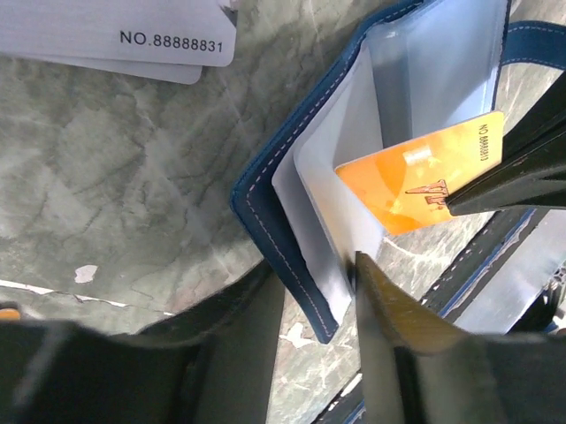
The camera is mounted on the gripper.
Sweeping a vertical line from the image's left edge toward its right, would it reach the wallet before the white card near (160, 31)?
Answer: no
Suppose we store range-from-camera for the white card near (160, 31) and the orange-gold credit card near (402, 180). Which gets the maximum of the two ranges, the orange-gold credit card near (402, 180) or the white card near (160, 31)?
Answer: the orange-gold credit card
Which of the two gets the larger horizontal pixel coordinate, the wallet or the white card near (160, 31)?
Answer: the wallet
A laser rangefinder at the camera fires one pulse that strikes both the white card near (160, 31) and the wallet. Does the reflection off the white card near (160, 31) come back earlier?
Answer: yes
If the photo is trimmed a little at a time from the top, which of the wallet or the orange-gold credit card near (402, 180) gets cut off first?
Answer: the wallet
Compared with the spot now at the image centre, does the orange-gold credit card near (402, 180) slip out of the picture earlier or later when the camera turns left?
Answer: earlier
